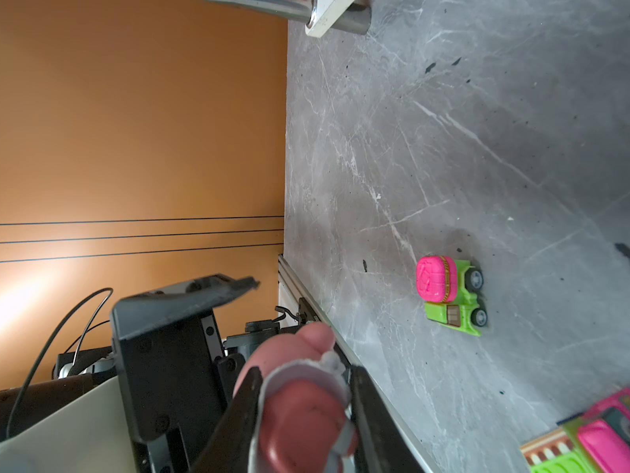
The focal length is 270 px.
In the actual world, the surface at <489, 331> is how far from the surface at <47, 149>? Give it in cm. 76.6
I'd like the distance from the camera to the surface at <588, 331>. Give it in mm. 135
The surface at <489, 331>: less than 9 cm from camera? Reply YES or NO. NO
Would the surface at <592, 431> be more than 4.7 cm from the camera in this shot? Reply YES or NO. YES
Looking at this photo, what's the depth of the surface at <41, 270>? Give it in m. 0.561
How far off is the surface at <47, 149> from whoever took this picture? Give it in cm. 51.1
